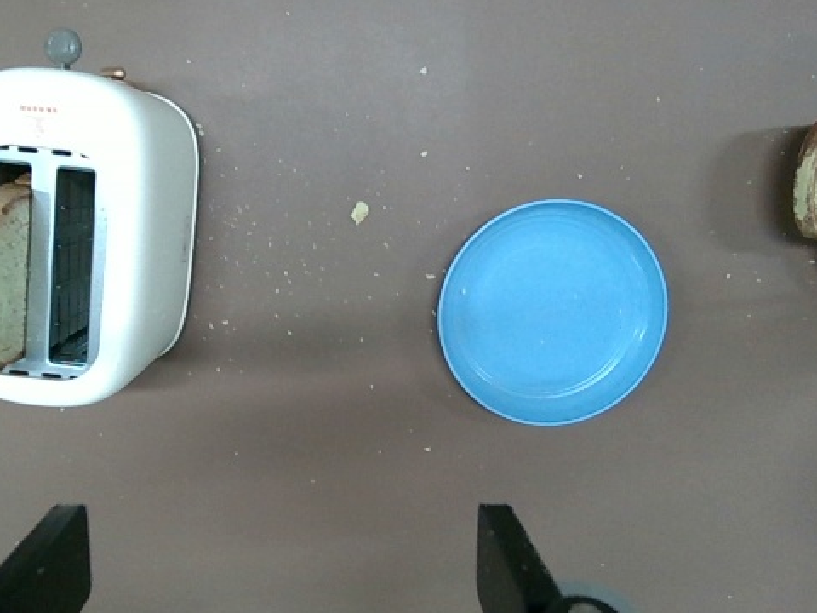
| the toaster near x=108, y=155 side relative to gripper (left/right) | Left |
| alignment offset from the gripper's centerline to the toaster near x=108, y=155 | 12.7cm left and 11.1cm up |
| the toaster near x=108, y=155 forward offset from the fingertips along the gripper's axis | 25.8cm |
